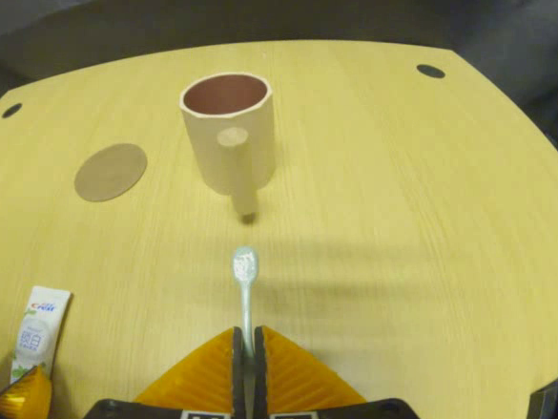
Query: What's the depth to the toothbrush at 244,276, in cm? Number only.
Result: 15.4
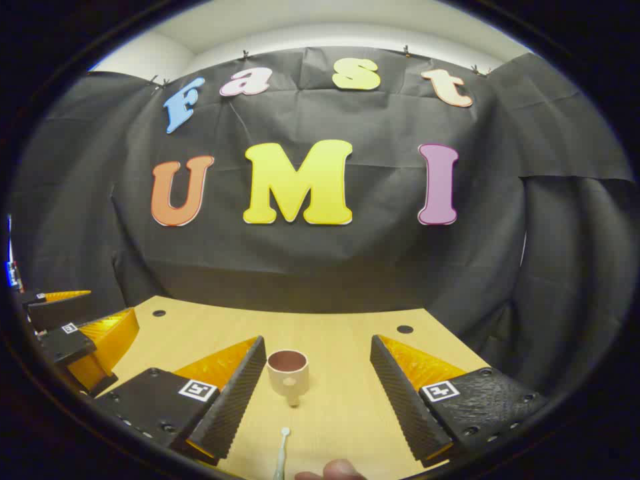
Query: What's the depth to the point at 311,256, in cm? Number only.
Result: 67.6
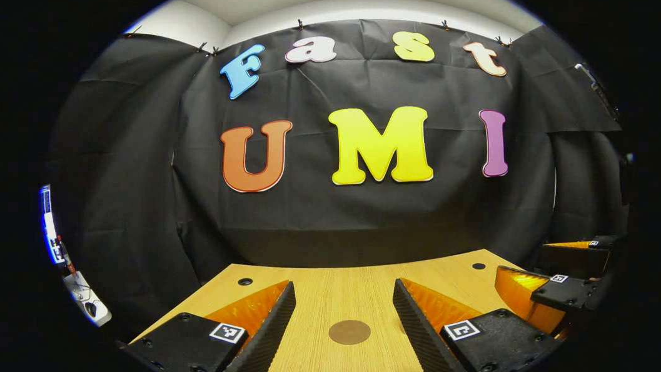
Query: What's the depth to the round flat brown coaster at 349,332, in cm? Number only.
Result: 30.5
